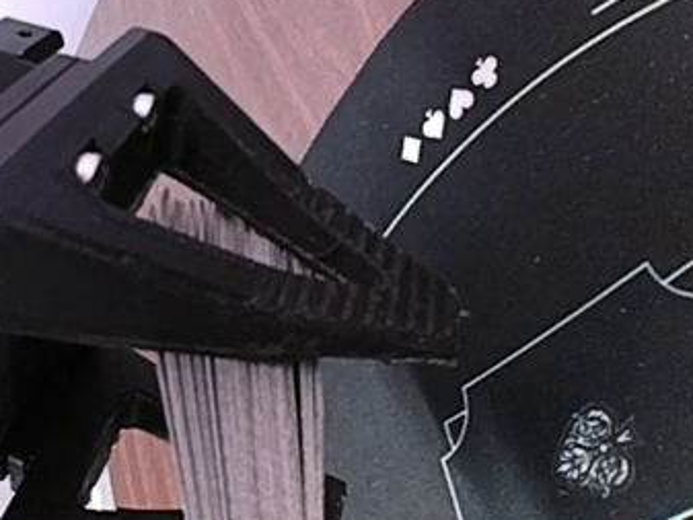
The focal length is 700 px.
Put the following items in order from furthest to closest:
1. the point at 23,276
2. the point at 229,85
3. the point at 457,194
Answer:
1. the point at 229,85
2. the point at 457,194
3. the point at 23,276

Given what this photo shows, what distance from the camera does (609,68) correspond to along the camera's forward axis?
0.147 m

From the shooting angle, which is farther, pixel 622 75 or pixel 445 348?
pixel 622 75

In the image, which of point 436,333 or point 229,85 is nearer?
point 436,333

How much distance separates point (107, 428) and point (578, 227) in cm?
11.9

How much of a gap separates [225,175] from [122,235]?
0.122 feet

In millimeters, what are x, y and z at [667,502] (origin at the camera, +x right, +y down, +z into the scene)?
(65, 49, 126)

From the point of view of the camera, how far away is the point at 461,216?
0.181 metres

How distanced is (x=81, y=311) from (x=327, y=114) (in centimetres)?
16.2

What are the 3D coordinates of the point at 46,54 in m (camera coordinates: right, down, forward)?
(-0.057, -0.039, 0.120)

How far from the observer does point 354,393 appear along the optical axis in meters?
0.207

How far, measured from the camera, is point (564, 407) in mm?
149

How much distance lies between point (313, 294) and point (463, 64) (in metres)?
0.106

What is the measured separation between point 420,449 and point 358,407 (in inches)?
1.12

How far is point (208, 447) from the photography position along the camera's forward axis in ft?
0.303

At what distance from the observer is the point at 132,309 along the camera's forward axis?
90mm

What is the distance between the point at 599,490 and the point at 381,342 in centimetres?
6.9

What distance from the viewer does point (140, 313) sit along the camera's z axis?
91 millimetres

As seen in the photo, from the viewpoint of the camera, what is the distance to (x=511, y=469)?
0.521 feet

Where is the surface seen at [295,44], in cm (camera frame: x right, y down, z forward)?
(-1.9, -8.3, 25.9)

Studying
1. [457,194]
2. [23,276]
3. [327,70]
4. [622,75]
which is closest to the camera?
[23,276]

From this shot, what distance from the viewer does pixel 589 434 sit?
14.3cm
